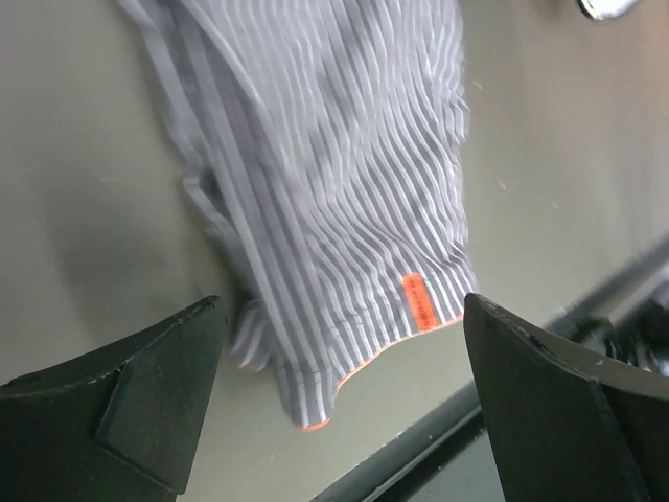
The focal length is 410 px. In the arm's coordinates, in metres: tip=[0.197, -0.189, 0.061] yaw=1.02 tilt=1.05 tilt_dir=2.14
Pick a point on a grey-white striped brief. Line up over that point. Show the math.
Grey-white striped brief: at (315, 114)
Spot straight below the gripper: (279, 295)
Offset right in the picture ≈ 0.018 m
Offset up in the picture ≈ 0.087 m
Picture right, in the arm's axes = (cos(yaw), sin(yaw)) = (cos(1.02), sin(1.02)) = (0.523, 0.852)
Picture up, in the arm's axes = (-sin(yaw), cos(yaw)) = (-0.852, 0.523)
Move = offset right × picture right + offset up × picture up = 0.018 × (0.523, 0.852) + 0.087 × (-0.852, 0.523) = (-0.065, 0.061) m
Goal = tip + move = (0.197, -0.189) + (-0.065, 0.061) = (0.132, -0.128) m
Distance to move = √((-0.065)² + 0.061²) = 0.089 m
Lined up already (within 0.02 m)? 0.089 ≥ 0.02, so no
